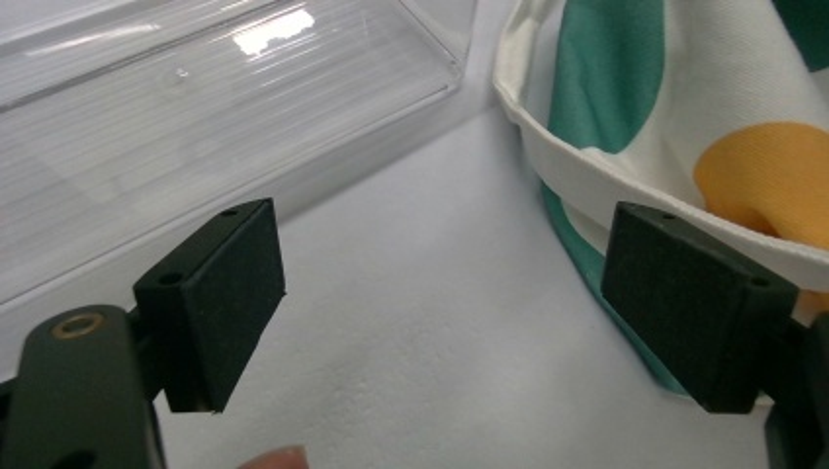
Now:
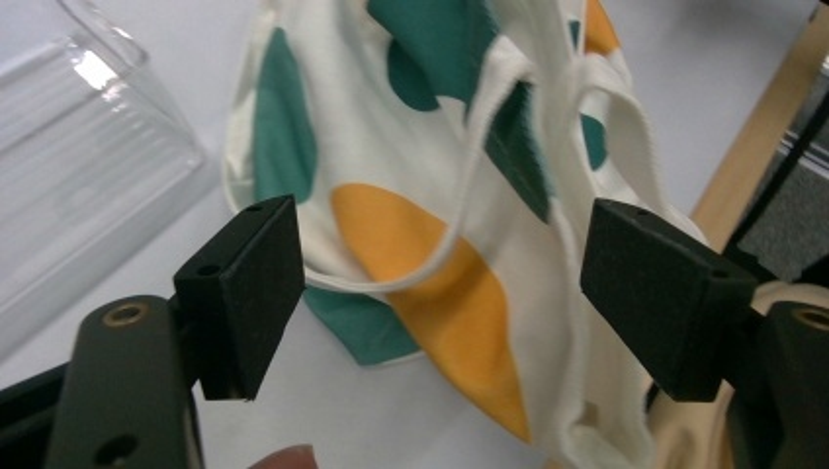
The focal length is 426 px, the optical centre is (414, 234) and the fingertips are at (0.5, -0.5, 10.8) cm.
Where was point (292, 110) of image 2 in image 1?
[629, 31]
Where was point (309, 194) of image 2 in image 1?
[628, 144]
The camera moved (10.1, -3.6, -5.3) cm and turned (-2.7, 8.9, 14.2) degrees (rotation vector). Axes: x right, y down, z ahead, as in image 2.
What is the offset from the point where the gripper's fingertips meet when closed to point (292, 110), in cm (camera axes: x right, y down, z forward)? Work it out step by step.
Match in image 1: (629, 31)
Lens distortion: small
Corrected for the turn = (629, 31) rotated by (2.7, -8.9, -14.2) degrees = (501, -20)
Shift in x = 501 - 292 = 209 px
Pixels from centre = 501 - 414 = 87 px
Depth = (focal length * move right - pixels from centre * move ahead) / shift = (426 * 10.1 - 87 * (-5.3)) / 209 = (4302.6 - (-461.1)) / 209 = 4763.7 / 209 = 22.8 cm
Right of the camera = (x - centre x) * depth / focal length = (292 - 414) * 22.8 / 426 = -6.5 cm
Down from the camera = (y - centre y) * depth / focal length = (110 - 234) * 22.8 / 426 = -6.6 cm
From the fingertips = (right, down, depth) - fingertips = (-6.5, -6.6, 22.8) - (0.5, -0.5, 10.8) = (-7.0, -6.1, 12.0) cm
Would closing now pinch that exact spot? no
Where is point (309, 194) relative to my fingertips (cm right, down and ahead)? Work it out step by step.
Match in image 1: (628, 144)
Lens distortion: small
Corrected for the turn = (628, 144) rotated by (2.7, -8.9, -14.2) degrees = (524, 89)
Shift in x = 524 - 309 = 215 px
Pixels from centre = 524 - 414 = 110 px
Depth = (focal length * move right - pixels from centre * move ahead) / shift = (426 * 10.1 - 110 * (-5.3)) / 215 = (4302.6 - (-583)) / 215 = 4885.6 / 215 = 22.7 cm
Right of the camera = (x - centre x) * depth / focal length = (309 - 414) * 22.7 / 426 = -5.6 cm
Down from the camera = (y - centre y) * depth / focal length = (194 - 234) * 22.7 / 426 = -2.1 cm
From the fingertips = (right, down, depth) - fingertips = (-5.6, -2.1, 22.7) - (0.5, -0.5, 10.8) = (-6.1, -1.6, 11.9) cm
Would closing now pinch that exact spot? no
